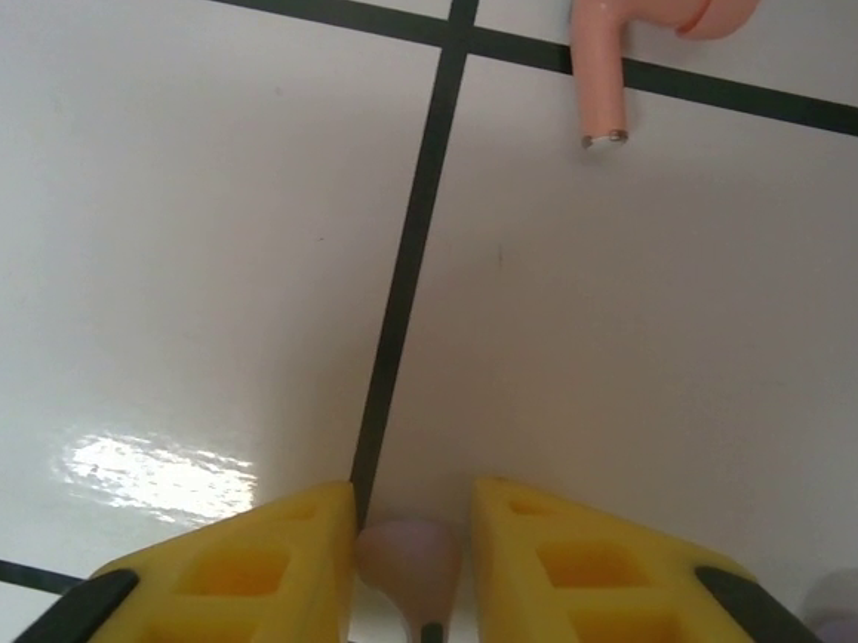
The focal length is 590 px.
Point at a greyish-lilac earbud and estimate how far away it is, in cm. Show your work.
Location: (408, 554)
Opposite edges: (365, 580), (457, 580)
Size in the image = 457 - 365 = 92 px
Physical size ≈ 1.4 cm
Depth = focal length · physical size / size in the image = 590 · 1.4 / 92 = 9.0 cm
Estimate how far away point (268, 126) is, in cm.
8.7
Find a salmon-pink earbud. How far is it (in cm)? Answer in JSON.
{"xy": [652, 6], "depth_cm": 7.5}
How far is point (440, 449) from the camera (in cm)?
9.3
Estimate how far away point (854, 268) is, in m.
0.09
